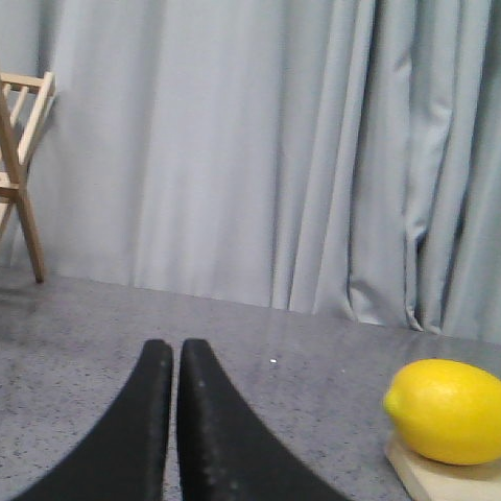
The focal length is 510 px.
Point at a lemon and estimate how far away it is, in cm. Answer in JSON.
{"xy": [447, 407], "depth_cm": 31.8}
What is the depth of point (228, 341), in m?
0.564
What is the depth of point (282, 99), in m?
0.702
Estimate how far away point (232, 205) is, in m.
0.704
